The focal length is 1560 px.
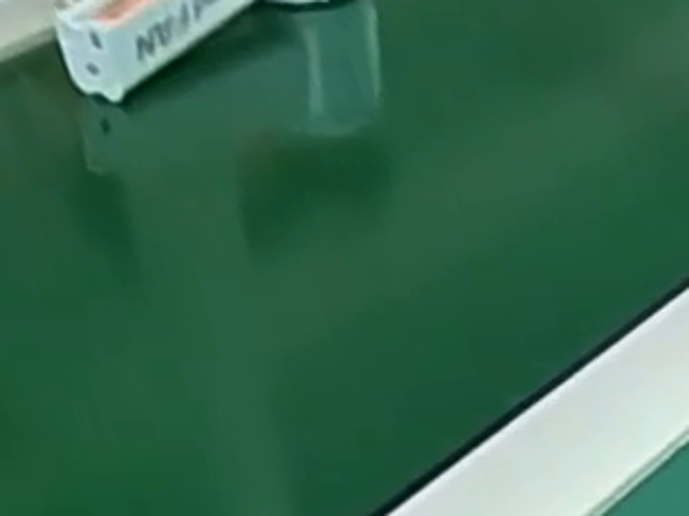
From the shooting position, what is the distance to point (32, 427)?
993 mm

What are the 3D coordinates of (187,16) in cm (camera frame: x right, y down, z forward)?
(-5.7, -8.9, 60.0)

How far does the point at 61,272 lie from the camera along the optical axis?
967 mm

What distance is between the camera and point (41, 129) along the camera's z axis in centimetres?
89.9

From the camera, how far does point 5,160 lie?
2.961 feet

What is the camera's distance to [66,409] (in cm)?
100.3

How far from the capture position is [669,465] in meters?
0.388

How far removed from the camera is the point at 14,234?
0.938 meters

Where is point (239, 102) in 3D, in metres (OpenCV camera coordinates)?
(-0.042, -0.063, 0.648)

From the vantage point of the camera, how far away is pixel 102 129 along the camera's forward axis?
597 millimetres

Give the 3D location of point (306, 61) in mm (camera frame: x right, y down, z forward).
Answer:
(-15, -82, 665)

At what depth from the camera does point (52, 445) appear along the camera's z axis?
99.5 centimetres
